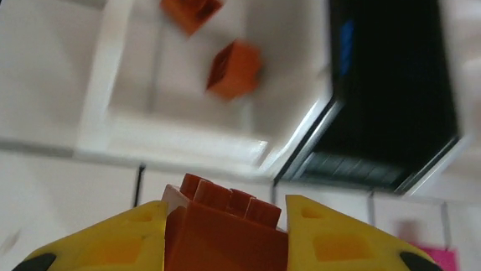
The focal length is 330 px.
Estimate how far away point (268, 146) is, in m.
0.20
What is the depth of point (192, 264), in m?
0.07
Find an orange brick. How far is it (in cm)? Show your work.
Position in the image: (225, 246)
Edges: (165, 235), (287, 235)
Span in pixels = 287 − 165 = 122 px
Real span ≈ 2.7 cm
Distance = focal length × real span / span in pixels = 330 × 2.7 / 122 = 7.3 cm
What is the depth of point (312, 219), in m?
0.08
